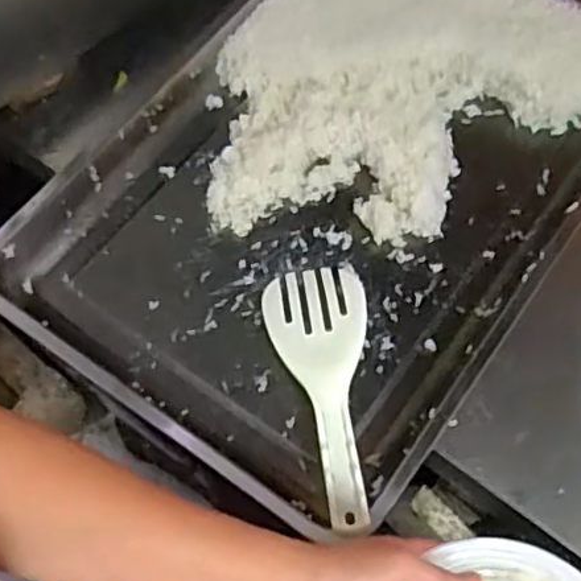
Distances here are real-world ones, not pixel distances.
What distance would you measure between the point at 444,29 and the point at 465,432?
1.308 feet

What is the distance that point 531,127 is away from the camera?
76.9 cm

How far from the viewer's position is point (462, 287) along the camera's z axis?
27.00 inches

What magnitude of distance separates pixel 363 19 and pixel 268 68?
0.111 m

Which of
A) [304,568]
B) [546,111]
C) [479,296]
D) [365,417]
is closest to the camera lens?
[304,568]

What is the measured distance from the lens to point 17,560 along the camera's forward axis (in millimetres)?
353

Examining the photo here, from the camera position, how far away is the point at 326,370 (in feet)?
2.004

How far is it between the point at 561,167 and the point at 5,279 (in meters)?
0.531

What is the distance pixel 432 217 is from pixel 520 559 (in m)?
0.324

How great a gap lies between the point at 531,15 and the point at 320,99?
0.234 meters

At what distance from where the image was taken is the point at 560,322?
26.69 inches

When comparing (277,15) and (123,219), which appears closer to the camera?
(123,219)

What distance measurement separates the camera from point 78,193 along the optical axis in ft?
2.250

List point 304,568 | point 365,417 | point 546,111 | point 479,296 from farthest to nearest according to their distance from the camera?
point 546,111 > point 479,296 > point 365,417 > point 304,568

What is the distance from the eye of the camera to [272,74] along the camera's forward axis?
0.746 m

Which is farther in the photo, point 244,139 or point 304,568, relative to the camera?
point 244,139

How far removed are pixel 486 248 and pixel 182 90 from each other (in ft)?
1.064

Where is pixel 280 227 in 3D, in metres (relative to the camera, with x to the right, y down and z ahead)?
(-0.009, -0.057, 0.706)

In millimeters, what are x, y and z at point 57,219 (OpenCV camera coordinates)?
(-210, -62, 688)

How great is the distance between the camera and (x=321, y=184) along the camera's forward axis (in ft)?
2.367

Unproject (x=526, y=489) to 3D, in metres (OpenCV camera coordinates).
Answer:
(0.192, 0.163, 0.610)

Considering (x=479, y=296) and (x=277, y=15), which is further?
(x=277, y=15)

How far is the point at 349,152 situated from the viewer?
2.372ft
